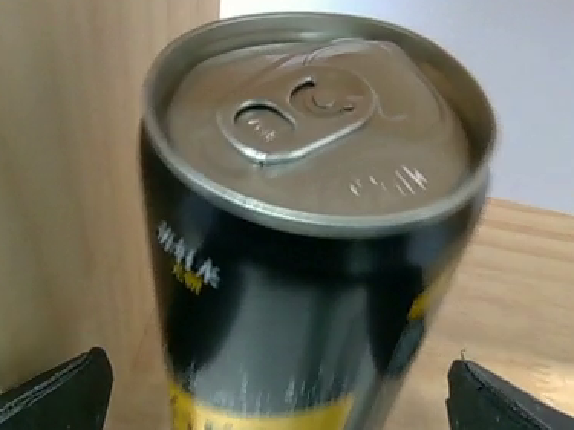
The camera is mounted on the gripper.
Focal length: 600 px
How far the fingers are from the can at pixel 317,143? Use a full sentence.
The can at pixel 317,143 sits 0.076 meters from the gripper's fingertips.

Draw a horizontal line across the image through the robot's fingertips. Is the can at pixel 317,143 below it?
No.

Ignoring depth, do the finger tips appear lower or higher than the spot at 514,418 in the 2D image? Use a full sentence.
The finger tips are higher in the 2D image.

